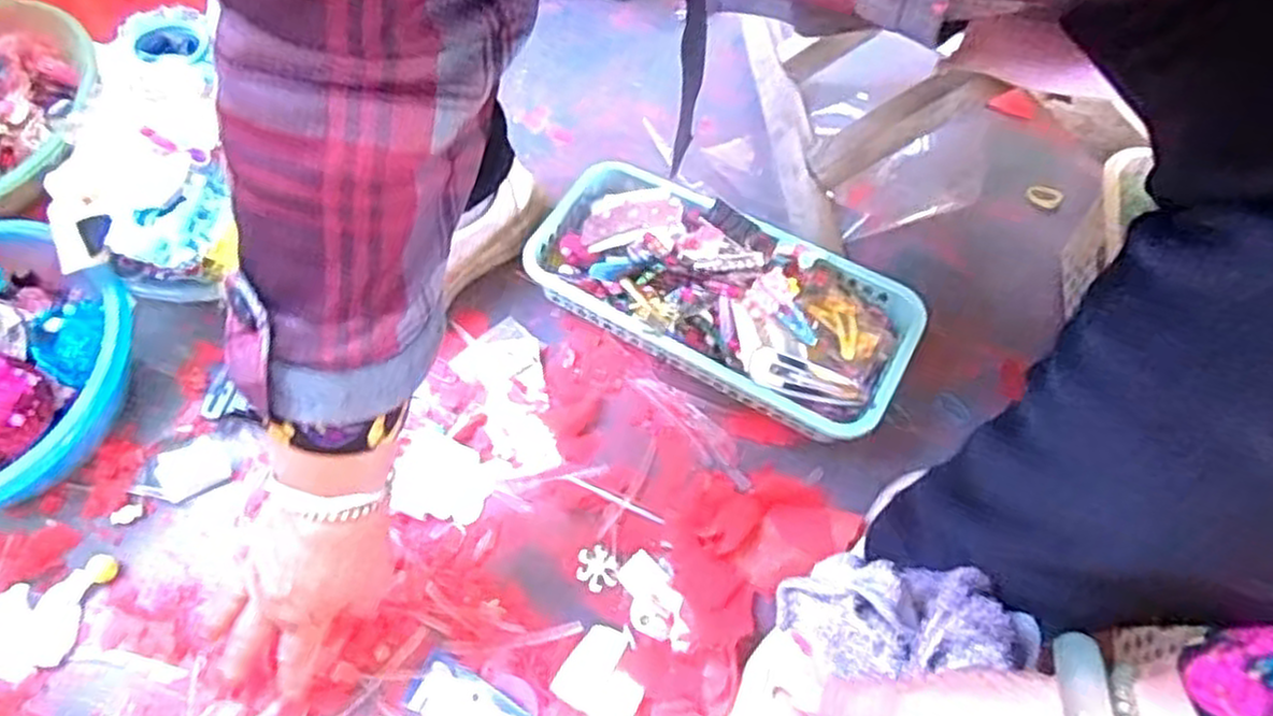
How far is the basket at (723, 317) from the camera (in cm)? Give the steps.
Endpoints: (551, 211), (900, 385)
Physical span ~ 28.0 cm
Apparent span = sqrt((900 - 551)**2 + (385 - 211)**2) = 390 px
Focal length ~ 790 px
Depth = focal length * physical span / apparent span = 790 * 28.0 / 390 = 56.7 cm
